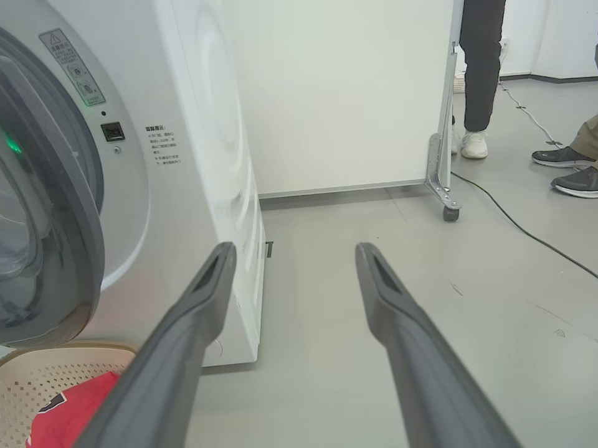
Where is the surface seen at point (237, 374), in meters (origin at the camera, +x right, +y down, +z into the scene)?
(-0.122, 0.296, 0.570)

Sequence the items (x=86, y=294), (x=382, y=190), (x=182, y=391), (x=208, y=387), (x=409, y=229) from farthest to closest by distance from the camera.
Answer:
1. (x=382, y=190)
2. (x=409, y=229)
3. (x=208, y=387)
4. (x=86, y=294)
5. (x=182, y=391)

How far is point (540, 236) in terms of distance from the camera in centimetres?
87.0

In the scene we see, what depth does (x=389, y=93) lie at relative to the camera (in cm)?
96.5

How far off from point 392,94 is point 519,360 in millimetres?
778

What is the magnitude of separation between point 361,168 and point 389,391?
2.413 ft

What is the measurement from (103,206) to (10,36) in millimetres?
202

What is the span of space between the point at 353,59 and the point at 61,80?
31.12 inches

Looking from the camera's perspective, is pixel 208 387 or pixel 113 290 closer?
pixel 113 290

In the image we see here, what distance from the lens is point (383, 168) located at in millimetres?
1069

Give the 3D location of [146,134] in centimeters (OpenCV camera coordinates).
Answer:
(-17.2, -10.2, 34.1)

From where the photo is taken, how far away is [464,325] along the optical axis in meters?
0.628

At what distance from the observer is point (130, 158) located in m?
0.370

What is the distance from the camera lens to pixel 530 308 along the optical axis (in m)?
0.647

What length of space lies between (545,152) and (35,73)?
5.476 ft

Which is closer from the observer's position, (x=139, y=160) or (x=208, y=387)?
(x=139, y=160)

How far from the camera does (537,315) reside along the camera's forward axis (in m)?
0.629

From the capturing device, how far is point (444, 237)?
0.912m

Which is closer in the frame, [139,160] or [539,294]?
[139,160]

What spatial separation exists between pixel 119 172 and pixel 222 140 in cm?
17.3

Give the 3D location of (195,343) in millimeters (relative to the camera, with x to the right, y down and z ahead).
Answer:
(-26, 30, 72)

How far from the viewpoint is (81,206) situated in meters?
0.253

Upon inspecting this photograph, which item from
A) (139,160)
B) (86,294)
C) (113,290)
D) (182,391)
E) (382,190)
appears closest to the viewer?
(182,391)
